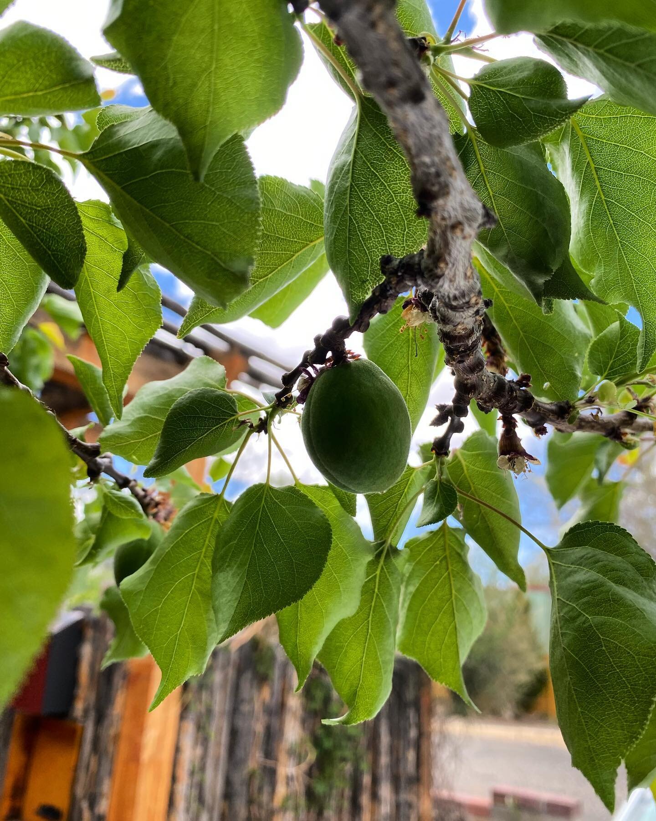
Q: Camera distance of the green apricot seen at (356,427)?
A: ~229 millimetres
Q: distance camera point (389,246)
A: ~207 millimetres
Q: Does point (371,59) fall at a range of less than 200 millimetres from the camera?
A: yes
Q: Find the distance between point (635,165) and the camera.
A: ~232 millimetres
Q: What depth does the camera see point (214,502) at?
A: ~282 millimetres
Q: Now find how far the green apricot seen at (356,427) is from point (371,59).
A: ~99 millimetres
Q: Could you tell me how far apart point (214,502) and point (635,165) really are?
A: ~154 millimetres
